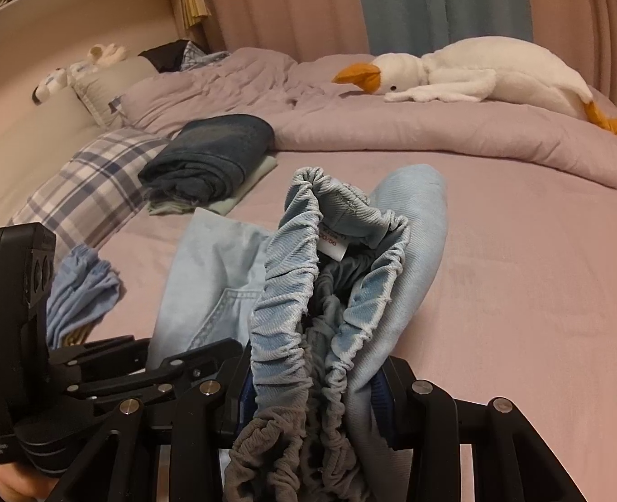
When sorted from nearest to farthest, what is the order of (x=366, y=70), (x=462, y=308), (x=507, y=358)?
(x=507, y=358)
(x=462, y=308)
(x=366, y=70)

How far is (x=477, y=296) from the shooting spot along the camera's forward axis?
8.69 inches

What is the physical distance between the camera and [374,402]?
84 millimetres

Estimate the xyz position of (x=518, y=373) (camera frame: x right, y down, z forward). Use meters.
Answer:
(0.161, 0.092, 0.157)

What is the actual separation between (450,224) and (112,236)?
0.585m

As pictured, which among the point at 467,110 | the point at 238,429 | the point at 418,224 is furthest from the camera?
the point at 467,110

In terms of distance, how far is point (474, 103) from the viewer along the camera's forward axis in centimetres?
41.9

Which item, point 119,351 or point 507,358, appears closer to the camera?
point 119,351

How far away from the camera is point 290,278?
3.28 inches

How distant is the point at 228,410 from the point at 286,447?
0.075ft

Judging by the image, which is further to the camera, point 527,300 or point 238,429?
point 527,300

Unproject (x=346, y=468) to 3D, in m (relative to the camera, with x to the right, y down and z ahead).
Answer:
(0.013, 0.080, 0.081)

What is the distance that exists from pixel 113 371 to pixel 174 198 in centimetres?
36.1

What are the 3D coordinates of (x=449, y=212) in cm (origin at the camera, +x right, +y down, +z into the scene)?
(17.2, -4.9, 31.4)

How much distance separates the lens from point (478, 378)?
16.6 cm

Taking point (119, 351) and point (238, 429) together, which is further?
point (119, 351)

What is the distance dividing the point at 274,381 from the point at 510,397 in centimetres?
18.5

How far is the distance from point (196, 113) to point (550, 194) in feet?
2.617

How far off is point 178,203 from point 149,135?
11.44 inches

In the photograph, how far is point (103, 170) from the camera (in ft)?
1.480

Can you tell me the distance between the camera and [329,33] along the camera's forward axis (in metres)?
0.909

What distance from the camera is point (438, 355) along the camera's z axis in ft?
0.620

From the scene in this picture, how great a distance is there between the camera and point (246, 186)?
1.523 ft
